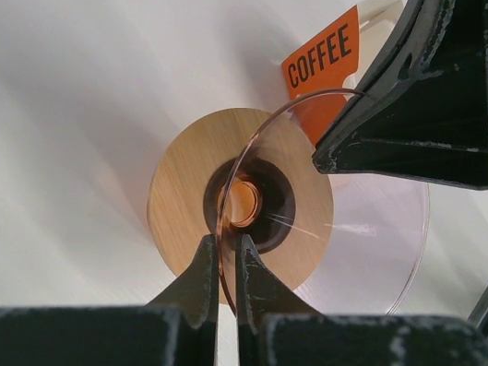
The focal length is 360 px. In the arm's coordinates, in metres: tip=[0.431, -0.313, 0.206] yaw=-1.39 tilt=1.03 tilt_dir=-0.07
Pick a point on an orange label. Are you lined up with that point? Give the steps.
Orange label: at (322, 63)
Spot straight below the gripper: (193, 240)
Offset right in the picture: about 0.136 m
Offset up in the picture: about 0.157 m
Picture right, in the arm's axes = (cos(yaw), sin(yaw)) = (cos(-1.39), sin(-1.39)) = (0.180, -0.984)
Picture up, in the arm's axes = (-sin(yaw), cos(yaw)) = (0.984, 0.180)
Move = offset right * picture right + offset up * picture up = 0.136 * (0.180, -0.984) + 0.157 * (0.984, 0.180) = (0.179, -0.106) m
Target = tip + move = (0.431, -0.313) + (0.179, -0.106) = (0.610, -0.419) m
Length of the move = sqrt(0.179^2 + (-0.106)^2) = 0.208 m
Lined up (within 0.02 m)? 0.208 >= 0.02, so no
